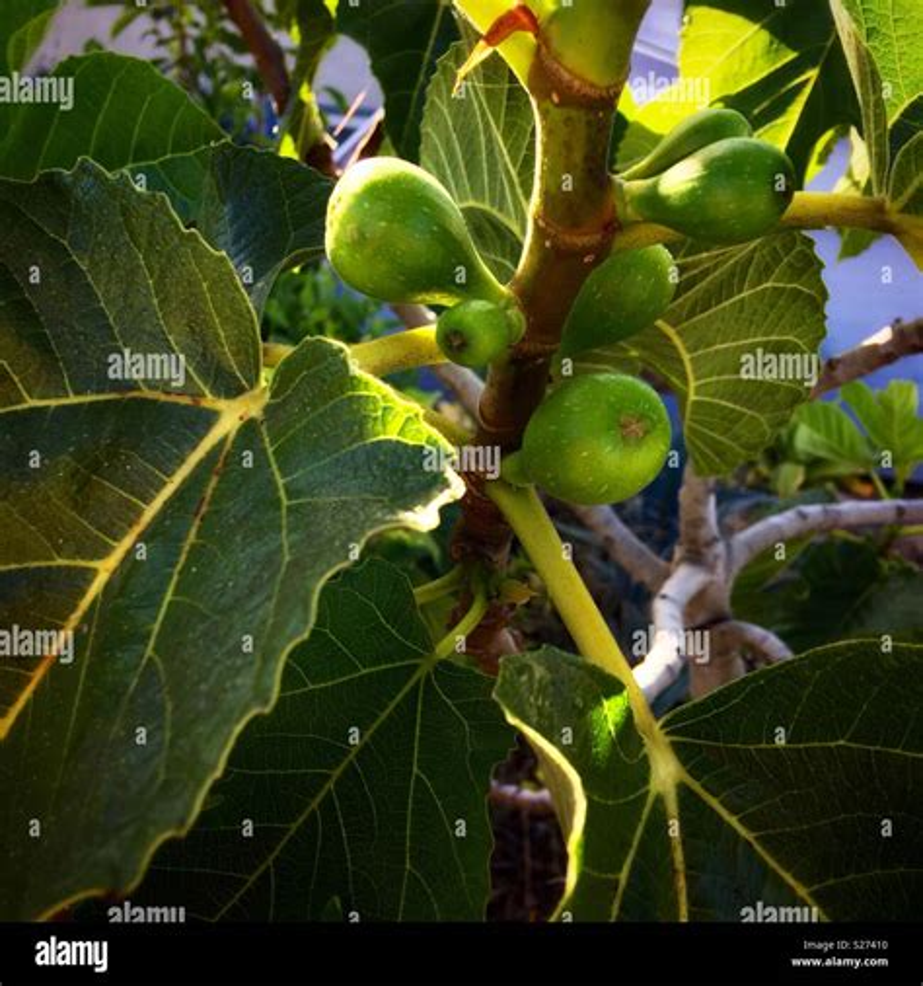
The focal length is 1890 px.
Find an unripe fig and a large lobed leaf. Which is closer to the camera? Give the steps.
Unripe fig: at (404, 238), depth ≈ 45.4 cm
Large lobed leaf: at (351, 780), depth ≈ 52.2 cm
Comparison: 45.4 < 52.2
Answer: unripe fig
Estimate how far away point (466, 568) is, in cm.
54.7
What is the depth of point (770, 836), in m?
0.488
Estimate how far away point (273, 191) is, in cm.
54.9
